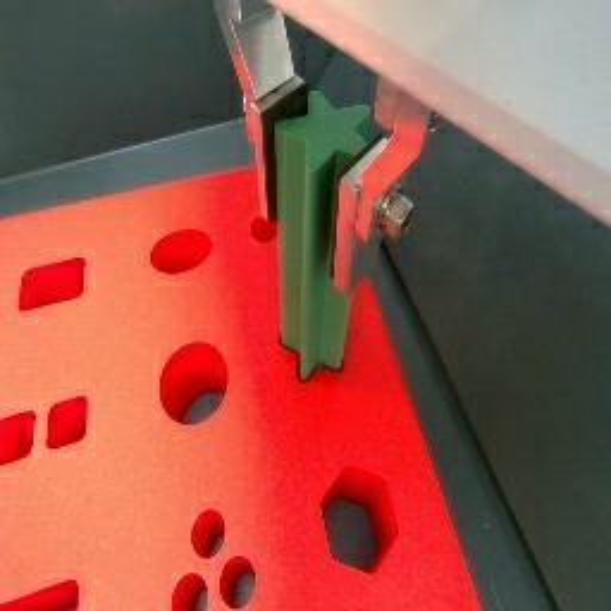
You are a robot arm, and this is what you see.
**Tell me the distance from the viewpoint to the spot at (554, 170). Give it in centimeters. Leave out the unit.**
6.5

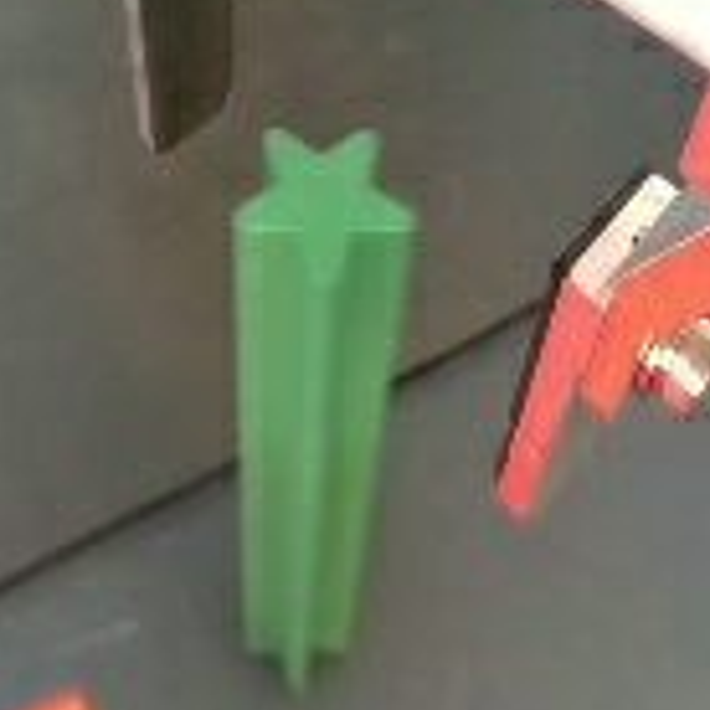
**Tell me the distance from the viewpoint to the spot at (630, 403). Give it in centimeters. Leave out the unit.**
34.0

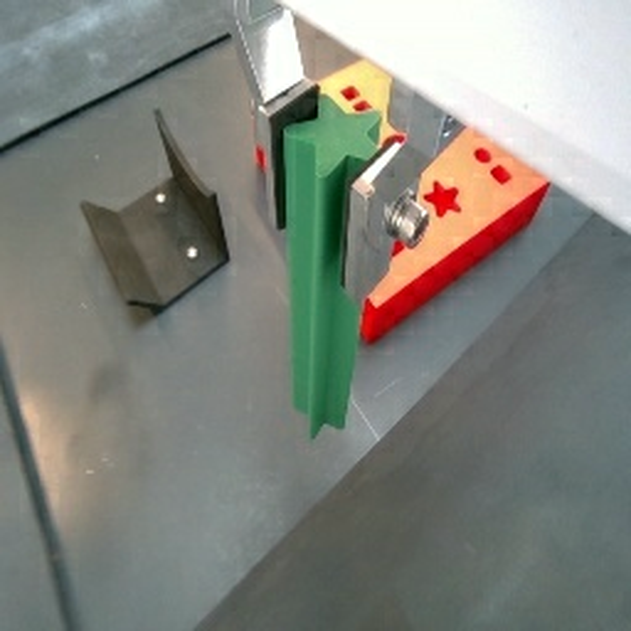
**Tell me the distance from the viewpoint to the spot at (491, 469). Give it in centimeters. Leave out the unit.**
23.8

